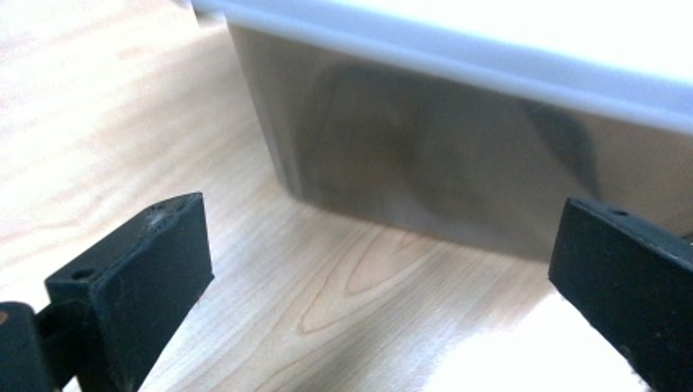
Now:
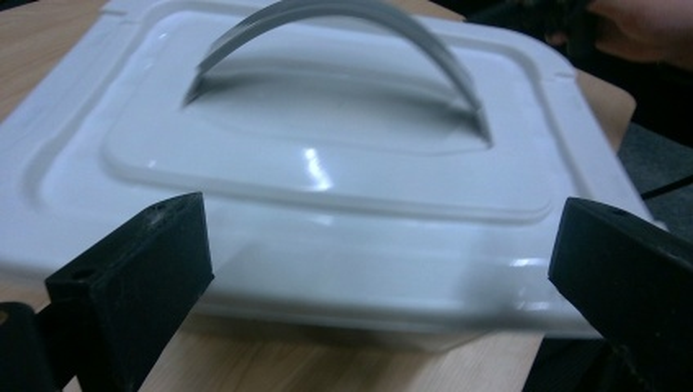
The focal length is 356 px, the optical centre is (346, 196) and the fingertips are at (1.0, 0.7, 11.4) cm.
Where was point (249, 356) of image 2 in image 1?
[368, 240]
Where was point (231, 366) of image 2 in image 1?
[344, 250]
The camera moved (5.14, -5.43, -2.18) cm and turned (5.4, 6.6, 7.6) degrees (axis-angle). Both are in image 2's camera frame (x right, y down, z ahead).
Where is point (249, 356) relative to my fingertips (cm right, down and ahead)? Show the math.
Match in image 1: (368, 240)
Lens distortion: small
With the camera's turn undone = (368, 240) rotated by (-5.4, -6.6, -7.6) degrees = (335, 274)
Disparity in x = 335 - 249 = 86 px
Pixels from centre = 335 - 346 = -11 px
Depth = (focal length · move right - pixels from centre · move ahead) / disparity = (356 · 5.14 - (-11) · (-2.18)) / 86 = (1829.84 - 23.98) / 86 = 1805.86 / 86 = 21.0 cm
Right of the camera = (x - centre x) · depth / focal length = (249 - 346) · 21.0 / 356 = -5.7 cm
Down from the camera = (y - centre y) · depth / focal length = (356 - 196) · 21.0 / 356 = 9.4 cm
Offset = (right, down, depth) - fingertips = (-5.7, 9.4, 21.0) - (1.0, 0.7, 11.4) = (-6.7, 8.7, 9.6) cm
Between the fingers? no
